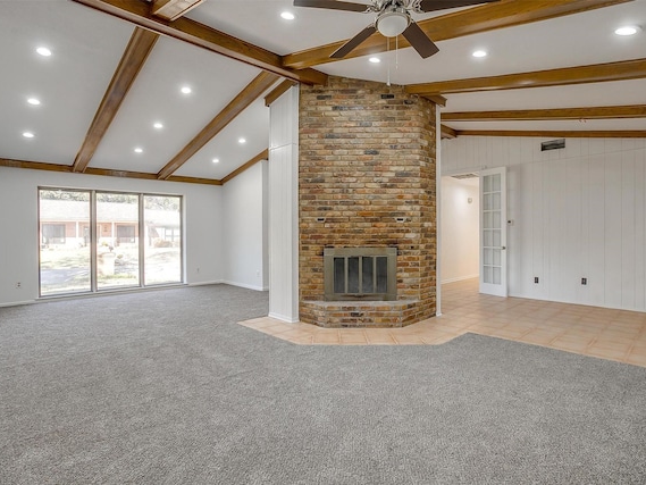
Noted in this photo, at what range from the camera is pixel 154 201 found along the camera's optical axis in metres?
8.33

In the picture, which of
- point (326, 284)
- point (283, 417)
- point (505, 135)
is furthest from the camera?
point (505, 135)

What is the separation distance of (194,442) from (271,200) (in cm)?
351

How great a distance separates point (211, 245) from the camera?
29.8ft

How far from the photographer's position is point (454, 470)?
1.90 m

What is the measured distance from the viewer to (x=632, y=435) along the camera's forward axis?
2257 mm

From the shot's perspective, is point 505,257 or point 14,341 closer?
point 14,341

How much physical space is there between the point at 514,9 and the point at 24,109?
5.90m

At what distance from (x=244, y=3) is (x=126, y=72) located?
1850 millimetres

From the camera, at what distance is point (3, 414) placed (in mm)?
2462

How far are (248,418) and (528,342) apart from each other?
3230mm

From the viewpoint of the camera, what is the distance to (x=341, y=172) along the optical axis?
4.85m

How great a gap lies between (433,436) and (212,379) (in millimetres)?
1798

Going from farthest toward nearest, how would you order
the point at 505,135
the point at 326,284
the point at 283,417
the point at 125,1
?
1. the point at 505,135
2. the point at 326,284
3. the point at 125,1
4. the point at 283,417

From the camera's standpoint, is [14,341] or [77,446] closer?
[77,446]

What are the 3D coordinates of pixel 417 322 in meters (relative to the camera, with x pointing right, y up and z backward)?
(1.26, -1.07, -4.96)

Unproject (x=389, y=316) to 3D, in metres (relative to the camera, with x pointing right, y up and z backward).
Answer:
(0.85, -0.94, -4.70)

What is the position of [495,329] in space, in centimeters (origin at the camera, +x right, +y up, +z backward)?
(214, -109, -462)

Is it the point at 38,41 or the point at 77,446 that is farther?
the point at 38,41

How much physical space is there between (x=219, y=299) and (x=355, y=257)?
327cm

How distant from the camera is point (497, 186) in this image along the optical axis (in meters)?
7.19

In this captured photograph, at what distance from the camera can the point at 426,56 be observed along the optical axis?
296 centimetres

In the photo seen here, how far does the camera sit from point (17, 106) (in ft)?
15.5
